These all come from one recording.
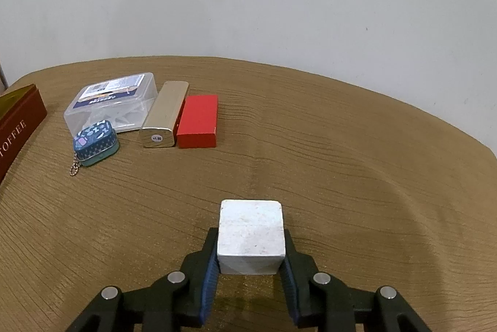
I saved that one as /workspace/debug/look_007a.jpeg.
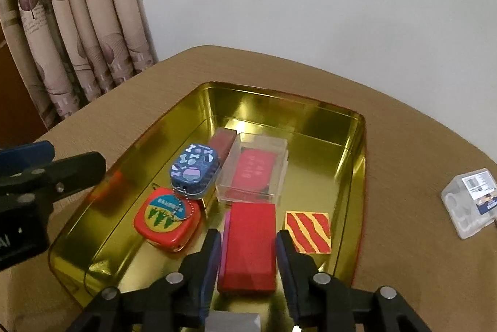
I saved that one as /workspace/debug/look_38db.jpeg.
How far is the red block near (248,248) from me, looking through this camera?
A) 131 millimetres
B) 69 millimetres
A)
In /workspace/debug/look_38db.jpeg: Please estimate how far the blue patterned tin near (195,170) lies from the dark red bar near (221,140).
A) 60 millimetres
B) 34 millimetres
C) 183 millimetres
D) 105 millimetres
A)
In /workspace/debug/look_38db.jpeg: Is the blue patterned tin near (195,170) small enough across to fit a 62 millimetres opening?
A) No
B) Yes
B)
